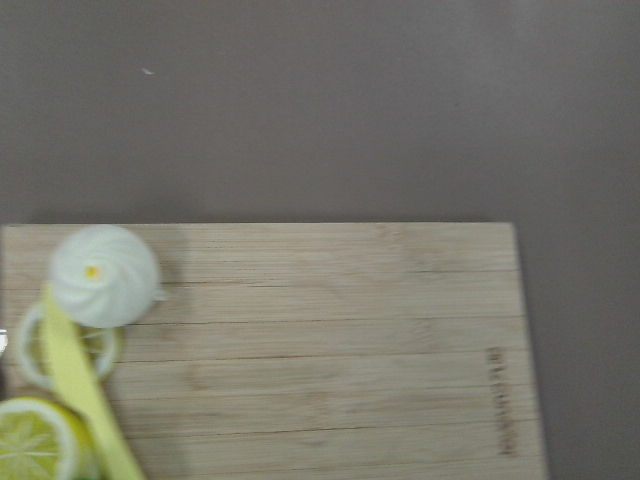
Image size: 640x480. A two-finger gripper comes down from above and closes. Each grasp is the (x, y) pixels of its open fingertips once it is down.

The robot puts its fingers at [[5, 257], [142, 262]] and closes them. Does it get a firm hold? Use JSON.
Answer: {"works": false, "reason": "finger_hits_object"}

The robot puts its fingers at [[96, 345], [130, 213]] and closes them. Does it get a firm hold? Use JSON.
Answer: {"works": true}

